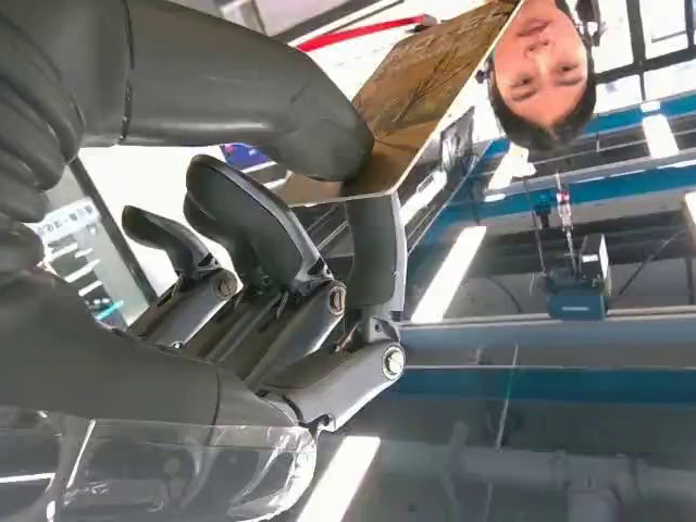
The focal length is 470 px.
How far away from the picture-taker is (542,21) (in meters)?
0.70

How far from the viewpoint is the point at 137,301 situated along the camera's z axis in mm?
4186

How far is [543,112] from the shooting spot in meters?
0.74

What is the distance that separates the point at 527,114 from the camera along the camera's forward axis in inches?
29.77

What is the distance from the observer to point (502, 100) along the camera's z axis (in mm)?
768

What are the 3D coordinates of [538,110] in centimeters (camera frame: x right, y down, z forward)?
(30.7, -24.3, 74.5)

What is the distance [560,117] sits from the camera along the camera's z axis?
748 mm

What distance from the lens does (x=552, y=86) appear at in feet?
2.38

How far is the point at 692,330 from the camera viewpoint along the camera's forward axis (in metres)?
2.08

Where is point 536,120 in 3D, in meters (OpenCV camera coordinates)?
(0.308, -0.230, 0.755)

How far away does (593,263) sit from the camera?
2.08 meters
